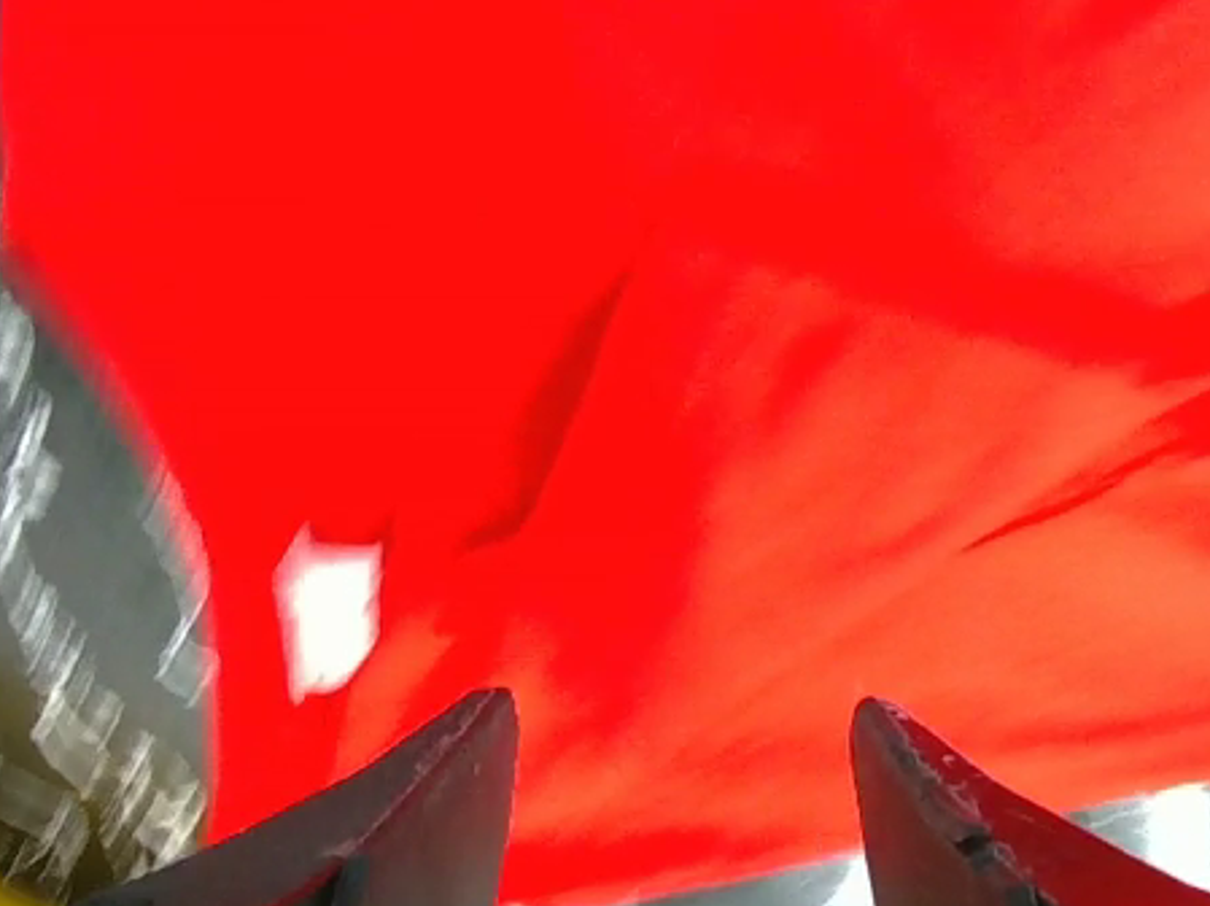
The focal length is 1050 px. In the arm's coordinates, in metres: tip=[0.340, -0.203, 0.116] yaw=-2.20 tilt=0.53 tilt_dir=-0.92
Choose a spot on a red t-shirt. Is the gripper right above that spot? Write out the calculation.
Red t-shirt: at (1011, 333)
Going straight down, the gripper lands at: (614, 513)
Error right in the image ≈ 0.092 m
Error up in the image ≈ 0.041 m
Image right, in the arm's axes = (cos(yaw), sin(yaw)) = (cos(-2.20), sin(-2.20)) = (-0.589, -0.808)
Image up, in the arm's axes = (-sin(yaw), cos(yaw)) = (0.808, -0.589)
Move = error right * image right + error up * image up = 0.092 * (-0.589, -0.808) + 0.041 * (0.808, -0.589) = (-0.021, -0.098) m
Target = tip + move = (0.340, -0.203) + (-0.021, -0.098) = (0.319, -0.301) m
Distance to move = sqrt((-0.021)^2 + (-0.098)^2) = 0.100 m
Lined up (within 0.02 m)? 0.100 >= 0.02, so no
